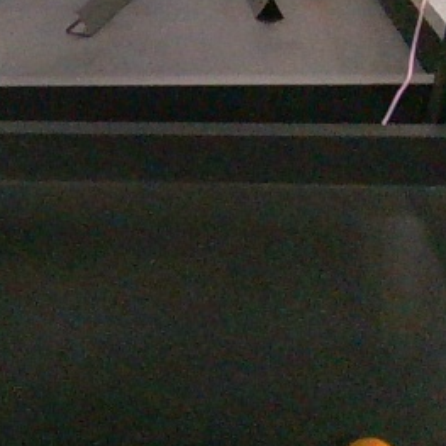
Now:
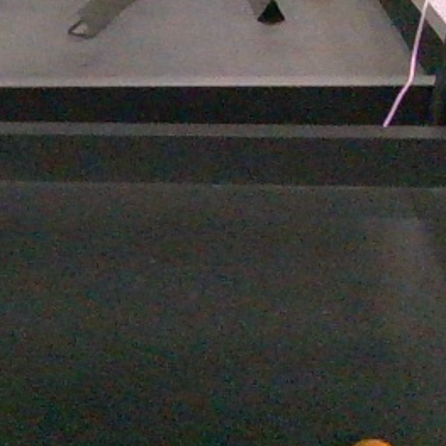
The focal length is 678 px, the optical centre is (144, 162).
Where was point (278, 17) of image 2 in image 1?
[277, 16]
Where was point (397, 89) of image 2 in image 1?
[396, 87]
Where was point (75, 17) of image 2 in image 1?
[74, 16]
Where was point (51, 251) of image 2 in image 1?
[50, 251]
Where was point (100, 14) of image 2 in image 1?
[99, 13]
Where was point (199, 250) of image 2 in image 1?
[197, 249]
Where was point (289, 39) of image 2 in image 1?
[288, 38]
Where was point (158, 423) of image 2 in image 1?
[156, 422]
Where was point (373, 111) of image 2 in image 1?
[372, 109]
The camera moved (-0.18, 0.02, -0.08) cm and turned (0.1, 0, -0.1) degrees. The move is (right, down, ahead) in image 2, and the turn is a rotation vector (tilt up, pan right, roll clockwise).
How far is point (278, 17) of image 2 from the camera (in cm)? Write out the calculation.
In image 1: (277, 16)
Lens distortion: small
With the camera's turn undone = (277, 16) rotated by (-0.1, 0, 0.1) degrees = (277, 17)
Parallax in x = 277 - 278 = -1 px, too small to triangulate
Estimated depth ≈ 121.2 cm
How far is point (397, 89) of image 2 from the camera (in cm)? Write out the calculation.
In image 1: (396, 87)
Lens distortion: small
With the camera's turn undone = (396, 87) rotated by (-0.1, 0, 0.1) degrees = (396, 89)
Parallax in x = 396 - 397 = -1 px, too small to triangulate
Estimated depth ≈ 85.2 cm
